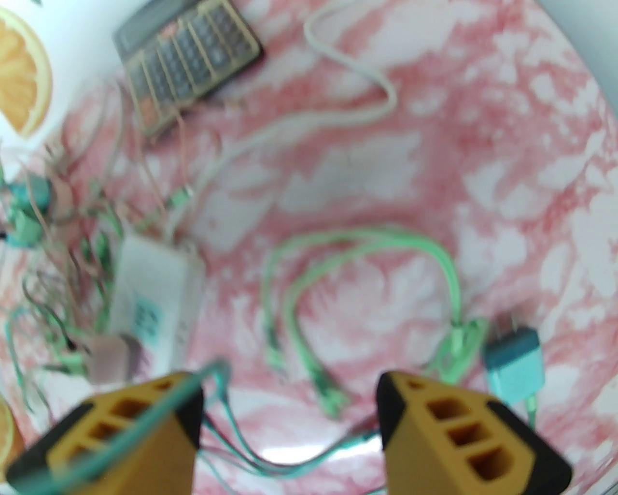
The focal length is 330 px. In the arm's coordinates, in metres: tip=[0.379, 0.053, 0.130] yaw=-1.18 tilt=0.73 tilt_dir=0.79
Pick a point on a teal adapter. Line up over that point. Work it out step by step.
Teal adapter: pixel (514, 360)
Where the gripper would land: (355, 340)
Gap right in the picture ~ 0.108 m
Gap up in the picture ~ -0.017 m
Picture right, in the arm's axes = (cos(yaw), sin(yaw)) = (cos(-1.18), sin(-1.18)) = (0.381, -0.925)
Picture up, in the arm's axes = (-sin(yaw), cos(yaw)) = (0.925, 0.381)
Move = gap right * picture right + gap up * picture up = 0.108 * (0.381, -0.925) + (-0.017) * (0.925, 0.381) = (0.025, -0.106) m
Goal = tip + move = (0.379, 0.053) + (0.025, -0.106) = (0.404, -0.053) m
Length of the move = sqrt(0.025**2 + (-0.106)**2) = 0.109 m
Lined up already (within 0.02 m)? 0.109 >= 0.02, so no
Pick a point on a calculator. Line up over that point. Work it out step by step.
Calculator: pixel (188, 53)
Where the gripper would land: (355, 340)
Gap right in the picture ~ -0.139 m
Gap up in the picture ~ 0.258 m
Picture right, in the arm's axes = (cos(yaw), sin(yaw)) = (cos(-1.18), sin(-1.18)) = (0.381, -0.925)
Picture up, in the arm's axes = (-sin(yaw), cos(yaw)) = (0.925, 0.381)
Move = gap right * picture right + gap up * picture up = -0.139 * (0.381, -0.925) + 0.258 * (0.925, 0.381) = (0.186, 0.227) m
Goal = tip + move = (0.379, 0.053) + (0.186, 0.227) = (0.565, 0.280) m
Length of the move = sqrt(0.186**2 + 0.227**2) = 0.293 m
Lined up already (within 0.02 m)? 0.293 >= 0.02, so no
